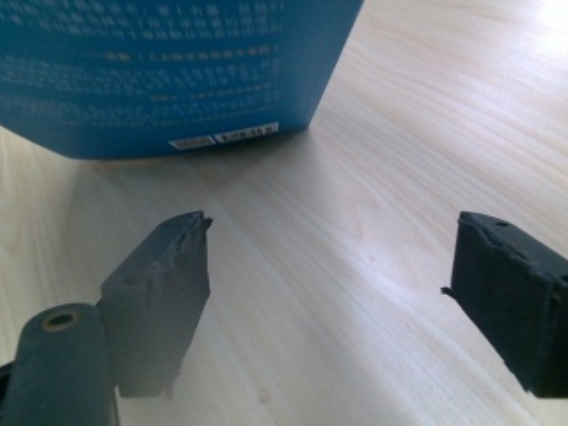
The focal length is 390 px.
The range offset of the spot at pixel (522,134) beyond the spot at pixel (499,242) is 16 centimetres.
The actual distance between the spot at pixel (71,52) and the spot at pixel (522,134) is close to 25 centimetres.
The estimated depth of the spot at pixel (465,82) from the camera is 28 centimetres.
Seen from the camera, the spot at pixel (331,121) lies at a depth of 28 centimetres.
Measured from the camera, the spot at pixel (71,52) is 17 centimetres away.
